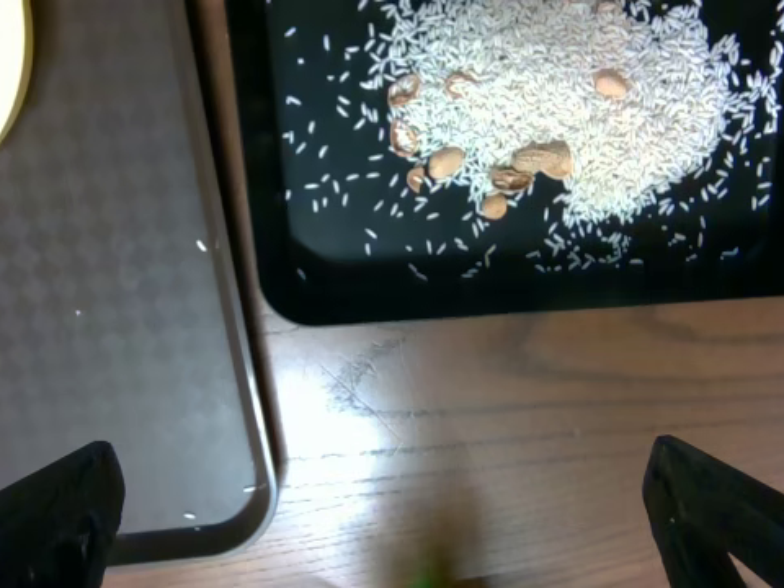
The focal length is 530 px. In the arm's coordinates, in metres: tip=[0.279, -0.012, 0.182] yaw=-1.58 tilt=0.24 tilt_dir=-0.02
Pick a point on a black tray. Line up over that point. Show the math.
Black tray: pixel (329, 286)
Where the gripper would land: (373, 288)
Offset right in the picture ≈ -0.023 m
Offset up in the picture ≈ 0.001 m
Picture right, in the arm's axes = (cos(yaw), sin(yaw)) = (cos(-1.58), sin(-1.58)) = (-0.009, -1.000)
Picture up, in the arm's axes = (-sin(yaw), cos(yaw)) = (1.000, -0.009)
Move = offset right × picture right + offset up × picture up = -0.023 × (-0.009, -1.000) + 0.001 × (1.000, -0.009) = (0.001, 0.023) m
Target = tip + move = (0.279, -0.012) + (0.001, 0.023) = (0.280, 0.011) m
Length of the move = √(0.001² + 0.023²) = 0.023 m
Already lined up (within 0.02 m)? 0.023 ≥ 0.02, so no
